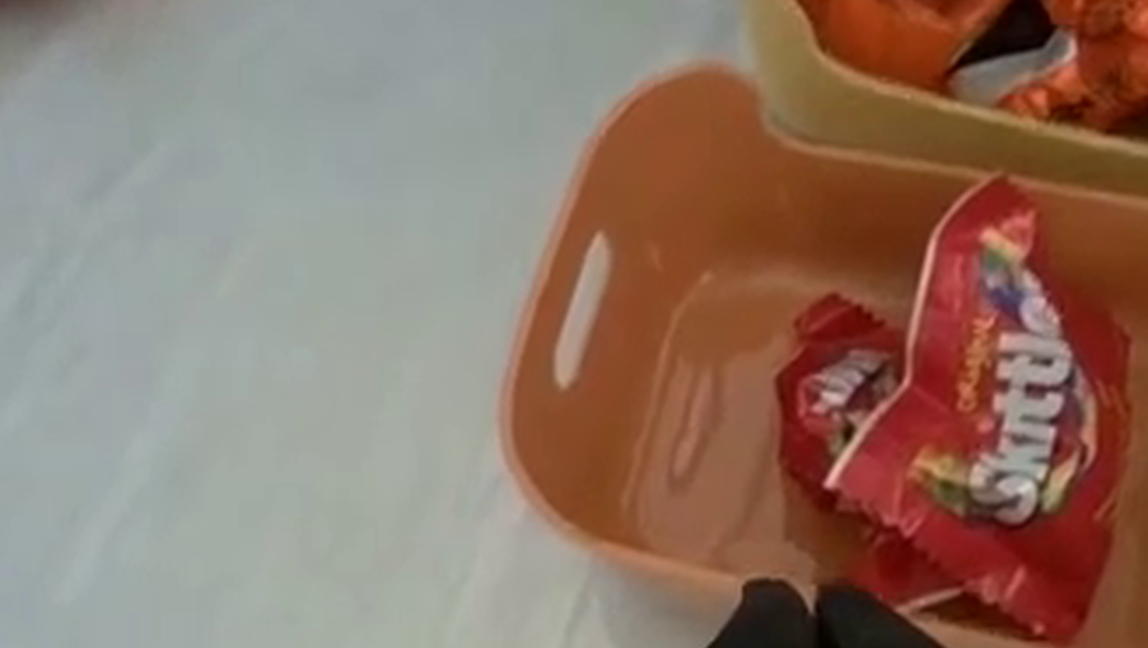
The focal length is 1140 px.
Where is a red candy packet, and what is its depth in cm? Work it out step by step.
Pixel: (981, 464)
Edges: (909, 360), (1124, 454)
Size in pixels = sqrt((1124 - 909)**2 + (454 - 360)**2) = 235 px
True size ~ 4.5 cm
Distance from the camera = focal length * true size / size in pixels = 1140 * 4.5 / 235 = 21.8 cm
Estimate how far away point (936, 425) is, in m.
0.21
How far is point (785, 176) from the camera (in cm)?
24.1
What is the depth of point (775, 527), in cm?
24.1
